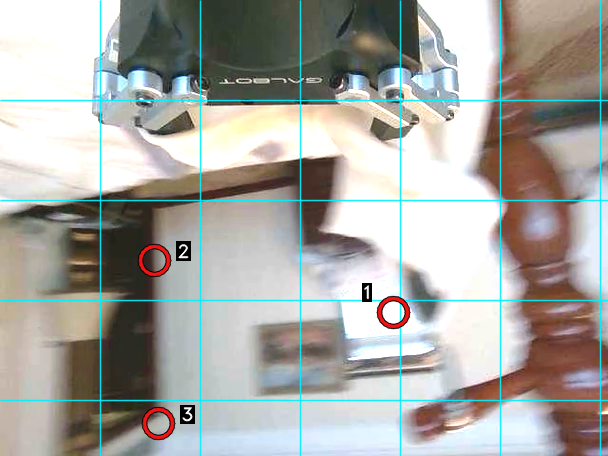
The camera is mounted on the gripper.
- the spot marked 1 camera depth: 3.1 m.
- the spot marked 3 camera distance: 3.3 m.
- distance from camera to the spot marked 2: 3.6 m.
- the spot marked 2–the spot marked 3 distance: 1.4 m.
